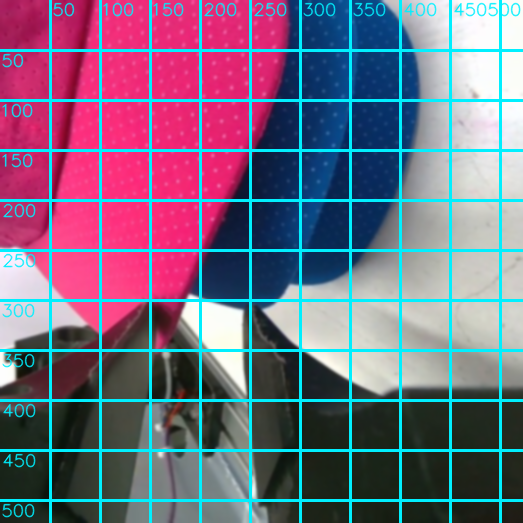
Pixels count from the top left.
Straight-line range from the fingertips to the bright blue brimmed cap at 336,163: seven centimetres.
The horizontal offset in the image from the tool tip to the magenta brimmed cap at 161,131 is one centimetre to the left.
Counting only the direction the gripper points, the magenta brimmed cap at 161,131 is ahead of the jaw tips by four centimetres.
